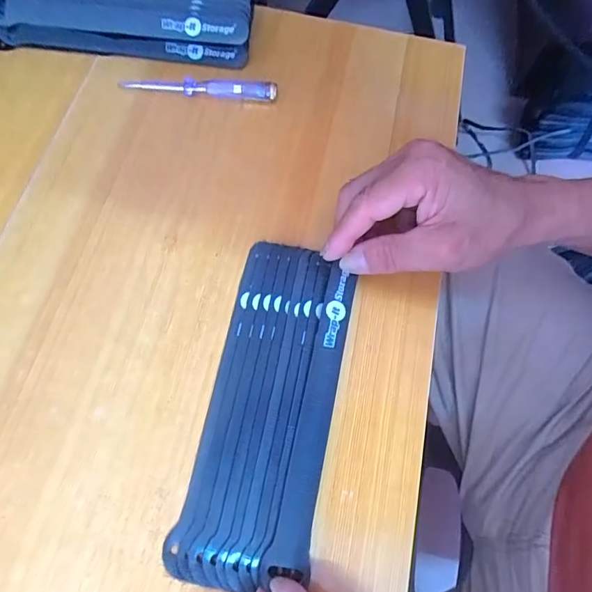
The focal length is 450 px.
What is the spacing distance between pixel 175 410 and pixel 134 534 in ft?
0.22

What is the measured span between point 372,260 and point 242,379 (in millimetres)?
109

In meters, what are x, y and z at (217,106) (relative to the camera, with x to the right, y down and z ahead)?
(-0.061, -0.148, 0.348)

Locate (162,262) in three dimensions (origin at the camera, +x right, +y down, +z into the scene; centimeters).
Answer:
(-9.1, -2.3, 30.4)

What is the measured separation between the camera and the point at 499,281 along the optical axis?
14.32 inches

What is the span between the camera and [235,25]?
340 mm

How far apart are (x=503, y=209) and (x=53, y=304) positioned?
11.13 inches

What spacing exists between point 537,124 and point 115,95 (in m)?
0.87

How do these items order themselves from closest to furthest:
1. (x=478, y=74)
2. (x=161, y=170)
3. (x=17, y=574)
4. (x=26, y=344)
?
(x=17, y=574)
(x=26, y=344)
(x=161, y=170)
(x=478, y=74)

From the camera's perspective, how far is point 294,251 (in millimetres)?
303

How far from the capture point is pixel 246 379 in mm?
275

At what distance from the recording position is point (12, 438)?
263mm

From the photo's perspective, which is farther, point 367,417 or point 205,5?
point 205,5

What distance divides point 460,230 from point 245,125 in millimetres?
189

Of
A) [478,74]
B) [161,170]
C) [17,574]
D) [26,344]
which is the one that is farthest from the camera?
[478,74]

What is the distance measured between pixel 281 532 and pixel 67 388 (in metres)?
0.15

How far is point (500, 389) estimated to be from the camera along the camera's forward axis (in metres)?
0.38

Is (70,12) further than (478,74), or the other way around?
(478,74)

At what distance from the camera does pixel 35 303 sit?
0.29 m

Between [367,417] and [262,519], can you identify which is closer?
[262,519]

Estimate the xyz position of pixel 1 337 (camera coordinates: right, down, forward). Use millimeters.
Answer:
(-186, 26, 282)

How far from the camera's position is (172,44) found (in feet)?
1.15

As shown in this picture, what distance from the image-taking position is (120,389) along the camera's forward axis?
27.2 cm
